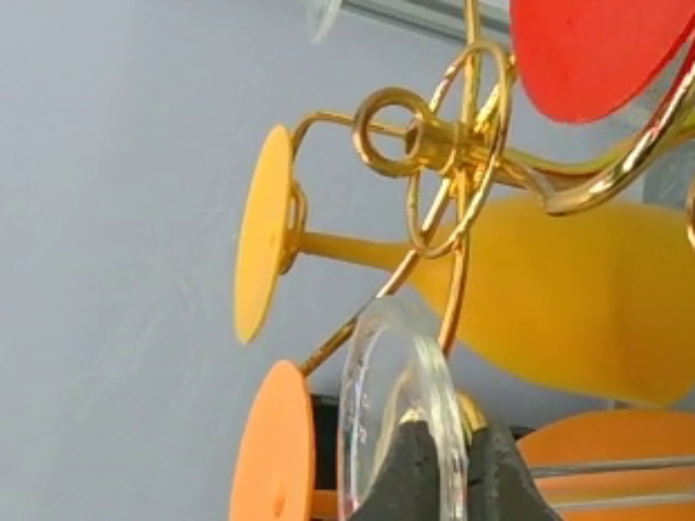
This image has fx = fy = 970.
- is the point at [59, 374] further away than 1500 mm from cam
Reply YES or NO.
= NO.
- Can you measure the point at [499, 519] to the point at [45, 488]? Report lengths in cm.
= 65.3
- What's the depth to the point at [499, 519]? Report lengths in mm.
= 98
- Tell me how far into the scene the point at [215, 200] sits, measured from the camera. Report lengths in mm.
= 748
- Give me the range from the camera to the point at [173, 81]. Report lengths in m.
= 0.749
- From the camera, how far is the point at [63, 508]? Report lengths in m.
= 0.699
